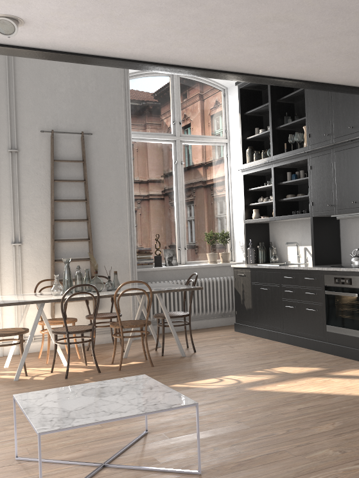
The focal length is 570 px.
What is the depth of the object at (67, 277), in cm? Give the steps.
Edges: (66, 258), (68, 289)
Real size ~ 34.4 cm
Apparent size = sqrt((68 - 66)**2 + (289 - 258)**2) = 31 px
Depth = focal length * real size / apparent size = 570 * 34.4 / 31 = 632.5 cm
